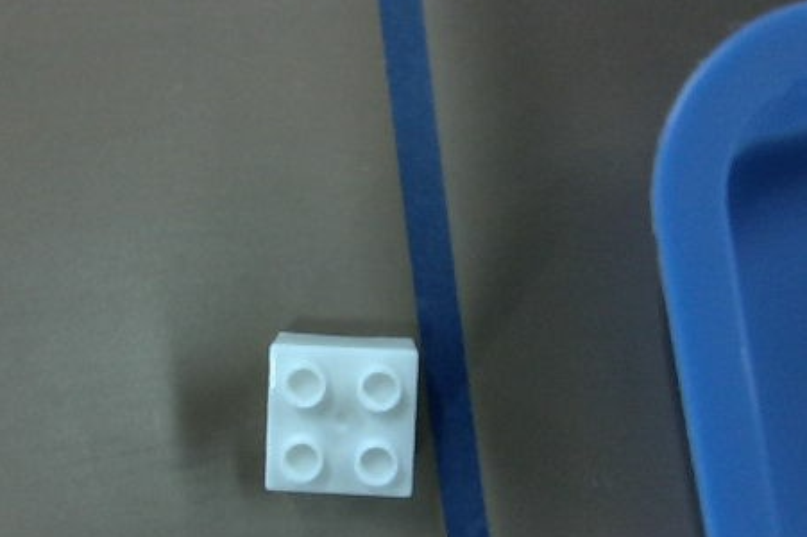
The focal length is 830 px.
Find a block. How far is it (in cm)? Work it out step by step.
Pixel: (342, 392)
Edge pixels: (337, 492), (345, 336)
Span in the image = √((345 - 337)² + (492 - 336)²) = 156 px
Real span ≈ 3.4 cm
Distance from the camera = focal length · real span / span in the image = 830 · 3.4 / 156 = 18.1 cm
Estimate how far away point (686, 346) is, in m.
0.164
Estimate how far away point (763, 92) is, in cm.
16.0
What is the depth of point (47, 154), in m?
0.195
